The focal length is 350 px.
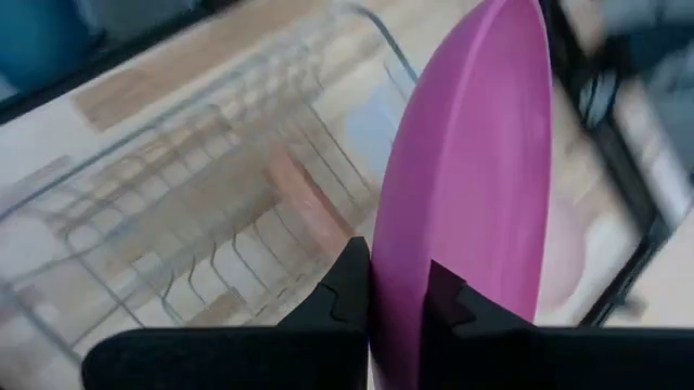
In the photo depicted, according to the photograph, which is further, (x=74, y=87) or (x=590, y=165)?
(x=590, y=165)

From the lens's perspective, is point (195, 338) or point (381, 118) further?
point (381, 118)

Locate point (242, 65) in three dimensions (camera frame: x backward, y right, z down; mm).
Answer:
(-433, -137, -164)

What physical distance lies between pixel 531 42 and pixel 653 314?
833 millimetres

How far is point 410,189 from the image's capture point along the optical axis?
0.250 feet

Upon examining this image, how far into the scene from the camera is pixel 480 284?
17.8 cm

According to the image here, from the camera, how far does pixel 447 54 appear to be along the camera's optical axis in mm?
90

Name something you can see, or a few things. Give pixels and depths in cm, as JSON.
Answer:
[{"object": "magenta plate", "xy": [472, 194], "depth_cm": 16.5}]

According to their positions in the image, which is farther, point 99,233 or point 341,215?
point 341,215

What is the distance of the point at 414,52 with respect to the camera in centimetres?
52.4

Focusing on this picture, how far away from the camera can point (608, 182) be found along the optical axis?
0.672 meters

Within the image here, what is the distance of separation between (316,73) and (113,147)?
25.6cm

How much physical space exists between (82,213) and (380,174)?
35.0cm

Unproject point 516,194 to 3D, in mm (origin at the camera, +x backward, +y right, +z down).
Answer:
(-199, 93, -2)

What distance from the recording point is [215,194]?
41.4 cm

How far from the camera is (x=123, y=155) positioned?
14.96 inches

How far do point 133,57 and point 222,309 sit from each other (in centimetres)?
30.6

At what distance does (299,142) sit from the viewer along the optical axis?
0.455 m
